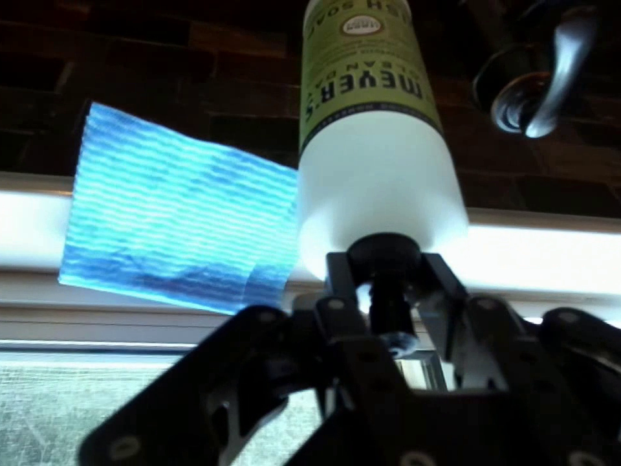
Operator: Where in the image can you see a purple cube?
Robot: No purple cube in view, so I can't say.
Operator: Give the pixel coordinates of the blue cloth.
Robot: (181,207)
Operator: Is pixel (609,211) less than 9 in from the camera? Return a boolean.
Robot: False
